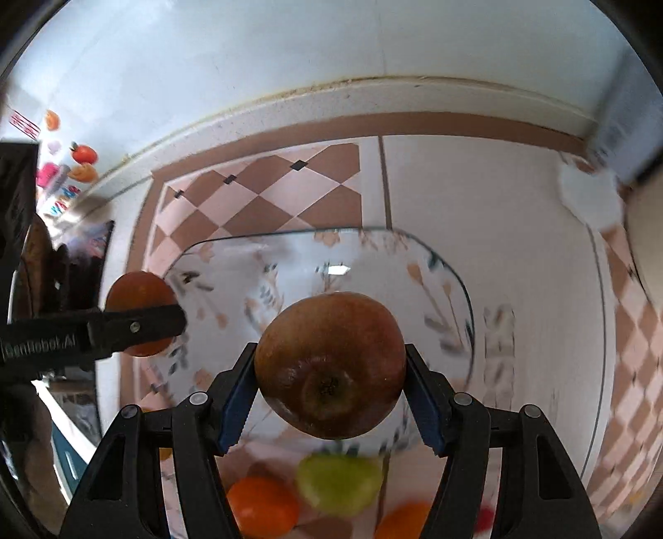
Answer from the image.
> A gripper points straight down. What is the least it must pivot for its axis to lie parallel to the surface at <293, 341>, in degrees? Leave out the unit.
68
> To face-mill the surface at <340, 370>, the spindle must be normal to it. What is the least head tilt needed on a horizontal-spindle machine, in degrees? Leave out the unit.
71
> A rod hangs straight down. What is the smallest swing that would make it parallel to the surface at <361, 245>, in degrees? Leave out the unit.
49
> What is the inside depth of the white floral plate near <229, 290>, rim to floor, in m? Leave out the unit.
0.020
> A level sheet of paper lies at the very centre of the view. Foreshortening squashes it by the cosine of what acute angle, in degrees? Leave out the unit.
20
